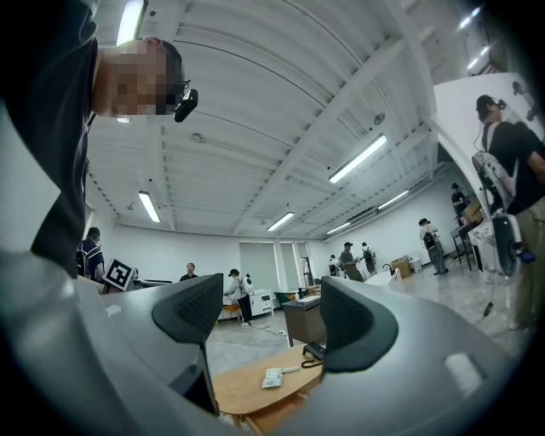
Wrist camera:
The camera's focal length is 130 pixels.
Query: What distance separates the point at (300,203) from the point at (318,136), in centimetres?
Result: 204.0 centimetres.
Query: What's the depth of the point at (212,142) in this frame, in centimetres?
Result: 155.4 centimetres.
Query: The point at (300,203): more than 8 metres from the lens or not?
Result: No.
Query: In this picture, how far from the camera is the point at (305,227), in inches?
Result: 191.8 inches.
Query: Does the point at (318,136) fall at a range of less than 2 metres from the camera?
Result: Yes.
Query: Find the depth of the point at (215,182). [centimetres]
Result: 226.8 centimetres.
